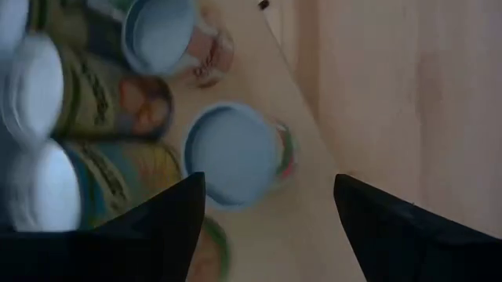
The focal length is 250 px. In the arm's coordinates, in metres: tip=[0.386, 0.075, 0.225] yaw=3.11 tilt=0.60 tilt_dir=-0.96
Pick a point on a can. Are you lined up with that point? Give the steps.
Can: at (238, 145)
Spot straight below the gripper: (311, 182)
Error right in the image ≈ -0.033 m
Error up in the image ≈ 0.023 m
Image right, in the arm's axes = (cos(yaw), sin(yaw)) = (cos(3.11), sin(3.11)) = (-1.000, 0.032)
Image up, in the arm's axes = (-sin(yaw), cos(yaw)) = (-0.032, -1.000)
Move = error right · image right + error up · image up = -0.033 · (-1.000, 0.032) + 0.023 · (-0.032, -1.000) = (0.032, -0.024) m
Target = tip + move = (0.386, 0.075) + (0.032, -0.024) = (0.418, 0.051) m
Distance to move = √(0.032² + (-0.024)²) = 0.040 m
Lined up (within 0.02 m)? 0.040 ≥ 0.02, so no
